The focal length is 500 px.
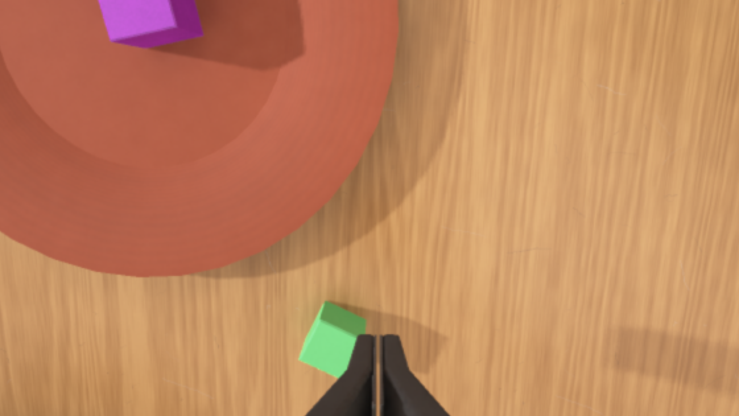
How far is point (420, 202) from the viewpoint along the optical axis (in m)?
0.20

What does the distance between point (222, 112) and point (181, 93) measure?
0.02 m

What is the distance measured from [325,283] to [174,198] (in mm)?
68

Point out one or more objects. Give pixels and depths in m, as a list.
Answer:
- plate (168, 114): 0.194 m
- cube (331, 340): 0.195 m
- block (145, 0): 0.161 m

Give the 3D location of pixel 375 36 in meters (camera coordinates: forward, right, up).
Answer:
(0.176, 0.002, 0.060)

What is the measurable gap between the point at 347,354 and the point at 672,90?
0.525 ft

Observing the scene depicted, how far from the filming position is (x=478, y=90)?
0.19 meters

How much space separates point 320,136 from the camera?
0.609ft

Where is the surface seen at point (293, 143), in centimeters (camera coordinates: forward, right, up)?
(18.8, -2.8, 2.4)

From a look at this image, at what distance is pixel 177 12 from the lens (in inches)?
6.52

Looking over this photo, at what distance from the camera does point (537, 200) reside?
0.655ft

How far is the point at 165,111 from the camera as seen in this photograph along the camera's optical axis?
0.19 metres

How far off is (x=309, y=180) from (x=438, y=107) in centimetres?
5.7

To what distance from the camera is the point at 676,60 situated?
0.610ft

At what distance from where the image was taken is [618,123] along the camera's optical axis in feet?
0.63
